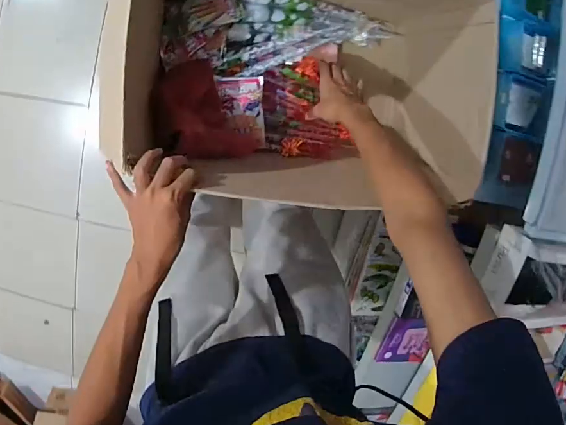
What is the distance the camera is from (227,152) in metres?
0.62

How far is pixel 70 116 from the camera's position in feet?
3.64

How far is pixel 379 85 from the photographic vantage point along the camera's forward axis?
78.9 centimetres

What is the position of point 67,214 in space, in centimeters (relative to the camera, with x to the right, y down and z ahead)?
(-73.6, 1.4, 121.7)

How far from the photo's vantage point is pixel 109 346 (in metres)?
0.39

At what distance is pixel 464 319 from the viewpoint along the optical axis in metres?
0.27

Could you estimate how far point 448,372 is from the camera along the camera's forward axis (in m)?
0.25

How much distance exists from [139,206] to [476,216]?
80.4 cm

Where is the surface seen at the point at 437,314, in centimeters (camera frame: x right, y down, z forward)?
(12.6, 8.2, 29.5)

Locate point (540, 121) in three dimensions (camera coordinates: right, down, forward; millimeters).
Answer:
(557, -179, 697)

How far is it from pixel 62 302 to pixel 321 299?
115.3 centimetres

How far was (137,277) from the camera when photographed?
0.43 m

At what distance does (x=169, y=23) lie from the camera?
60.3 centimetres

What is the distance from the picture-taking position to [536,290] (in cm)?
56.9

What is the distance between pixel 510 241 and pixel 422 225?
0.40 m
